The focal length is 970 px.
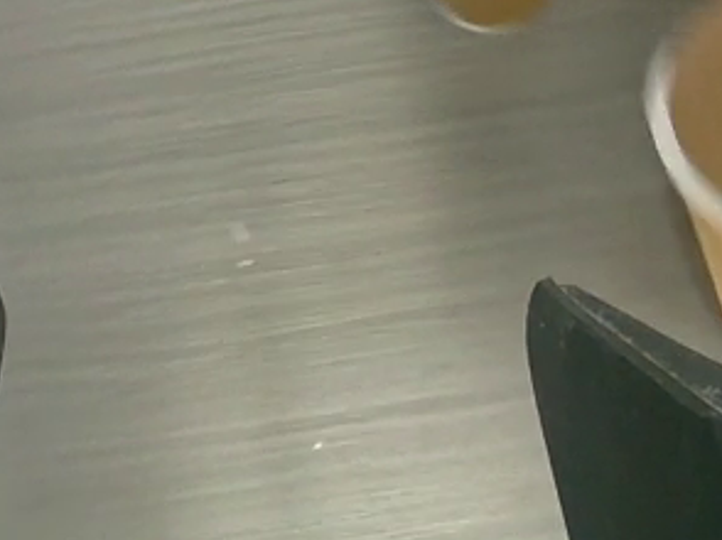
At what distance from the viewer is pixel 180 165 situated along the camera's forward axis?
0.529m

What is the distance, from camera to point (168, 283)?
513 mm

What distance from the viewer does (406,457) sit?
49.8 centimetres

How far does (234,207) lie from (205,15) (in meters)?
0.120

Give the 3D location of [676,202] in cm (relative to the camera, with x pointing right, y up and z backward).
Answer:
(17.0, 3.8, -53.6)

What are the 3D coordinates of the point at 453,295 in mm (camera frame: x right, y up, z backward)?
(48, -13, -518)

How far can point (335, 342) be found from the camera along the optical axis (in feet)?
1.674

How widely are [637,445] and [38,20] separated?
51.7 cm

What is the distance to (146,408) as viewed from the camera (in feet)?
1.633

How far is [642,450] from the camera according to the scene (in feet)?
0.356

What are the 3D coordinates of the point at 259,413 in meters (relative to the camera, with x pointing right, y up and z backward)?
(-0.053, -0.073, -0.500)

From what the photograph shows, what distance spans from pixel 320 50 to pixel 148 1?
10.7cm

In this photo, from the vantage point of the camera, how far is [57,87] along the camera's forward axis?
537 mm

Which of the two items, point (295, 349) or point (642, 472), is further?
point (295, 349)

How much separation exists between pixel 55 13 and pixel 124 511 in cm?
28.6

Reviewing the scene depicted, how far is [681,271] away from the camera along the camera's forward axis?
0.527 metres

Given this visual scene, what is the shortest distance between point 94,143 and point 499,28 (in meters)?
0.240

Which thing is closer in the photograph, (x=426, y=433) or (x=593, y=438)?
(x=593, y=438)

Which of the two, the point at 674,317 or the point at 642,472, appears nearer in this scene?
the point at 642,472

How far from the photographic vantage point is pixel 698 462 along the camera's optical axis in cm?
9.5

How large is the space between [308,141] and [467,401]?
0.538ft
